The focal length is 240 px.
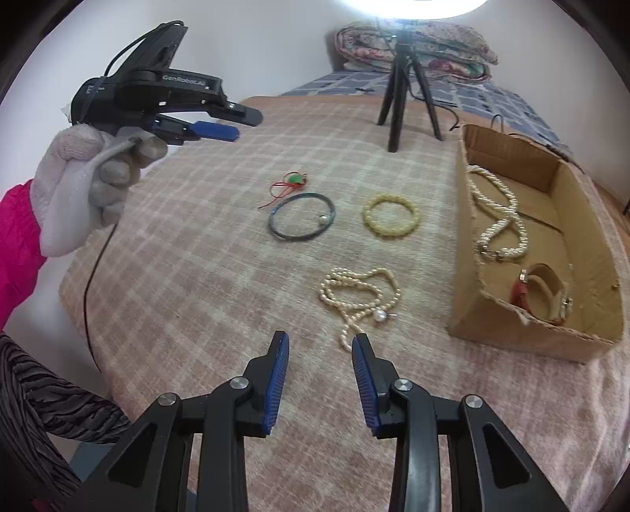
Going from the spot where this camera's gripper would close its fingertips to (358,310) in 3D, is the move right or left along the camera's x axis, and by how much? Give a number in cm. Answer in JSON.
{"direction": "right", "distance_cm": 3.1}

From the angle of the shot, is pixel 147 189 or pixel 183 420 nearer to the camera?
pixel 183 420

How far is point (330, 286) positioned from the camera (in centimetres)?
19.8

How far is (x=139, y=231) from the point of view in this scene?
0.984 ft

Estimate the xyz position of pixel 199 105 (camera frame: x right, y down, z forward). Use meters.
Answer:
(-0.092, -0.132, 0.138)

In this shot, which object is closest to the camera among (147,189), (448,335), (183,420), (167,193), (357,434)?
(183,420)

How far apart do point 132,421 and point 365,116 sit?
0.580 meters

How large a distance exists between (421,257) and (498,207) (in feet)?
0.375

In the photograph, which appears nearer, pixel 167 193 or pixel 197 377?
pixel 197 377

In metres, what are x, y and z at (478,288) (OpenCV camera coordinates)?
(0.090, 0.008, 0.113)

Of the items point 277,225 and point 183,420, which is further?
point 277,225

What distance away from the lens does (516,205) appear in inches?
7.73

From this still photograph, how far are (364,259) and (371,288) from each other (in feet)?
0.097

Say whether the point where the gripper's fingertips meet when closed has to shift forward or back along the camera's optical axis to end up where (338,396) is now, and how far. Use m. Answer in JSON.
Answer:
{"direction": "forward", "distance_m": 0.020}

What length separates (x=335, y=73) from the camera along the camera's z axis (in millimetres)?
879

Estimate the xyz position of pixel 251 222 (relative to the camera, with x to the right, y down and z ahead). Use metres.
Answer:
(-0.072, -0.058, 0.258)

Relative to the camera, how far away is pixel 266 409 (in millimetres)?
69

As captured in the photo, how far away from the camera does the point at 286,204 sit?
264 mm

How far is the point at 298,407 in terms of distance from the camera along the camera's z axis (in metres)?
0.149

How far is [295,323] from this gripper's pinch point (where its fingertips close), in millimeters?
57

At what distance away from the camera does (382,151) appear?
1.011 ft

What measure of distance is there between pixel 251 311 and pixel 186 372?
8.0 cm

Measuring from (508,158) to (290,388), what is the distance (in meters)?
0.366

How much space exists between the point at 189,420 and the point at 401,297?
0.540 ft

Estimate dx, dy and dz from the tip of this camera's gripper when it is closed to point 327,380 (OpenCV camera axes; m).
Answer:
(0.007, 0.036, 0.027)

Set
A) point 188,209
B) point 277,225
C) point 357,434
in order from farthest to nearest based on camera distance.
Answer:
1. point 188,209
2. point 277,225
3. point 357,434

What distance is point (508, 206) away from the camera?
8.06 inches
